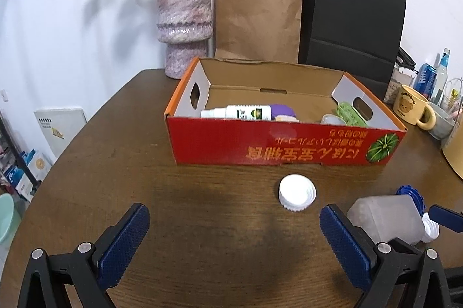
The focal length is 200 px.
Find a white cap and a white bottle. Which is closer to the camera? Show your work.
White cap: at (297, 192), depth ≈ 19.9 cm
White bottle: at (239, 112), depth ≈ 26.3 cm
Depths: 19.9 < 26.3
Answer: white cap
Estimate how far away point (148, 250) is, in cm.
15.6
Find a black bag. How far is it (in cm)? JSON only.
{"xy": [350, 20], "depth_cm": 32.8}
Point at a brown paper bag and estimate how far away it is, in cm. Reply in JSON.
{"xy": [255, 16], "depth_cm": 38.9}
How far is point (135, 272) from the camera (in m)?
0.137
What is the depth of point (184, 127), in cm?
20.4
